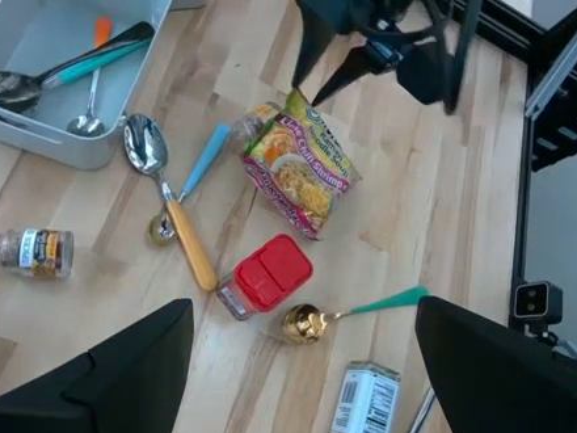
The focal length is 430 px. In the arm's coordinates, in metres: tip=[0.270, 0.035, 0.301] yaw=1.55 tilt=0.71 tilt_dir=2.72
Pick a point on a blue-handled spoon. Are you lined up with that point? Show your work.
Blue-handled spoon: pixel (202, 156)
Spot straight below the gripper: (172, 353)
Gap right in the image ≈ 0.018 m
Gap up in the image ≈ 0.203 m
Image right, in the arm's axes = (cos(yaw), sin(yaw)) = (cos(1.55), sin(1.55)) = (0.021, 1.000)
Image up, in the arm's axes = (-sin(yaw), cos(yaw)) = (-1.000, 0.021)
Move = gap right · image right + gap up · image up = 0.018 · (0.021, 1.000) + 0.203 · (-1.000, 0.021) = (-0.203, 0.022) m
Target = tip + move = (0.270, 0.035) + (-0.203, 0.022) = (0.067, 0.057) m
Distance to move = √((-0.203)² + 0.022²) = 0.204 m
Lined up (within 0.02 m)? 0.204 ≥ 0.02, so no
